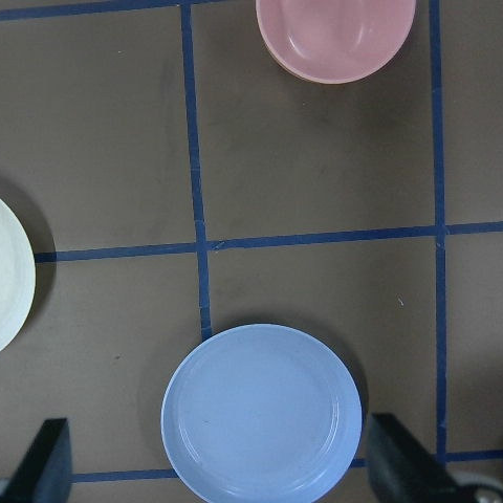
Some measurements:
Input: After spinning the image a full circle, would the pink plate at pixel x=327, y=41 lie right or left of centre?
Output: Right
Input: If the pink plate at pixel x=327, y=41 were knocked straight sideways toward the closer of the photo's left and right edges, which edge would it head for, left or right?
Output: Right
